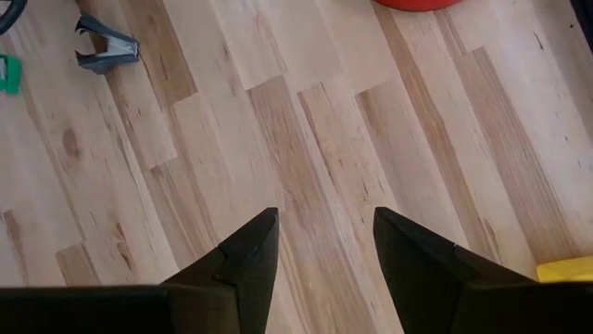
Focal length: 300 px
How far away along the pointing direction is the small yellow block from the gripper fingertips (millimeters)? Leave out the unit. 95
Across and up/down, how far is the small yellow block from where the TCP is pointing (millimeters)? 199 to the right, 102 down
